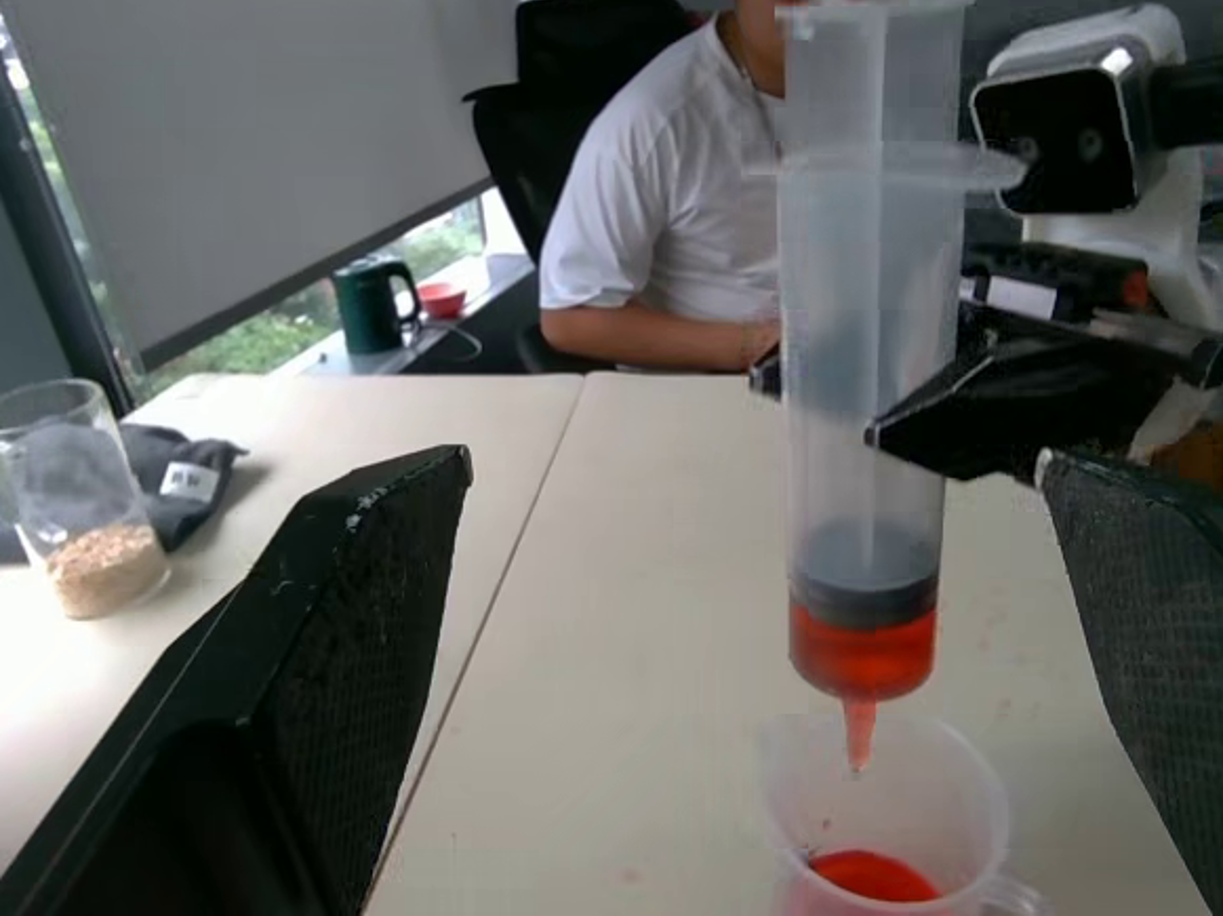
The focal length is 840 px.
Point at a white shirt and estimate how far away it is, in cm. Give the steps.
Pixel: (666, 222)
Edges: (659, 307), (662, 55)
Size in pixels = √((662 − 659)² + (307 − 55)²) = 252 px
Physical size ≈ 30.3 cm
Depth = focal length × physical size ÷ size in pixels = 840 × 30.3 ÷ 252 = 101.0 cm
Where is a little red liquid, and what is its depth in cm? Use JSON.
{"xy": [880, 879], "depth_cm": 28.3}
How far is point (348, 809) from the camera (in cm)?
6.9
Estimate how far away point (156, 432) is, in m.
0.619
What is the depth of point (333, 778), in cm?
6.6
